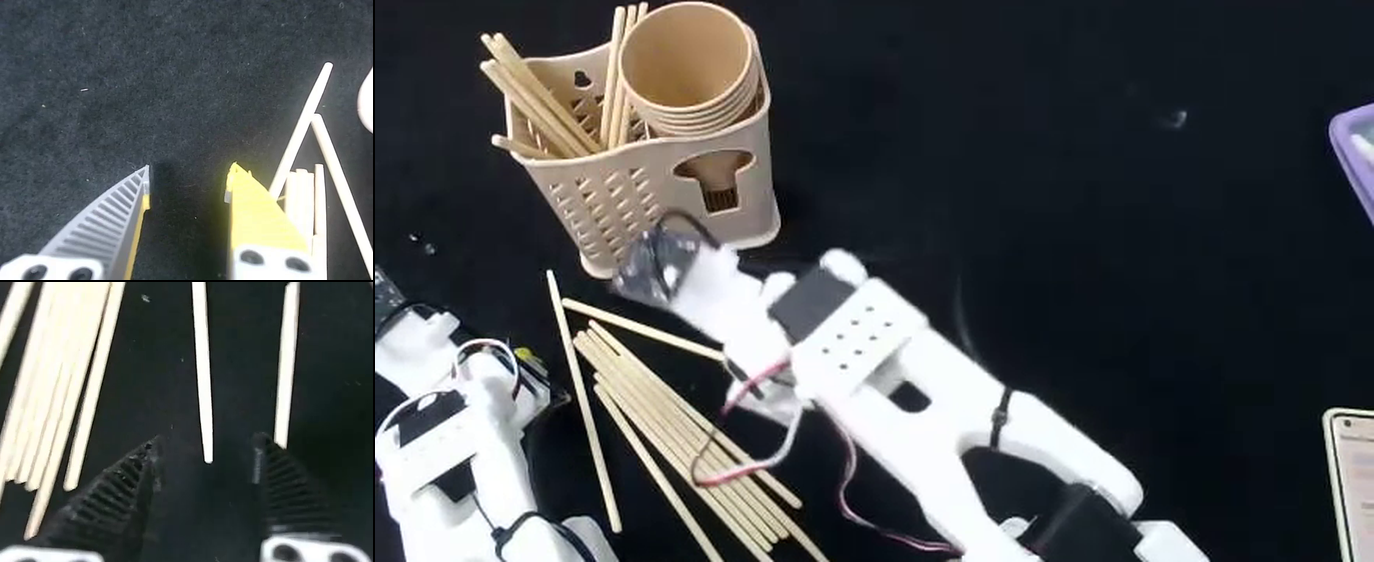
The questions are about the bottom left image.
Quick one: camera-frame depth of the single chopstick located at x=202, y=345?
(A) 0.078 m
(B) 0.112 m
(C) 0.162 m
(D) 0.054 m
C
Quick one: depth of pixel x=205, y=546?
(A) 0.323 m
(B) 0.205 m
B
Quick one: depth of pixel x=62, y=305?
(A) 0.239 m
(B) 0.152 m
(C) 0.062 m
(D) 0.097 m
B
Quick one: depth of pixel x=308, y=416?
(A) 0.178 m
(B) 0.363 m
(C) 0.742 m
A
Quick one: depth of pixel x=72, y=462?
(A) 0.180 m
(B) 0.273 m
A
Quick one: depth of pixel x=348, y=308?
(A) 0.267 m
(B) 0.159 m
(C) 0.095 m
B
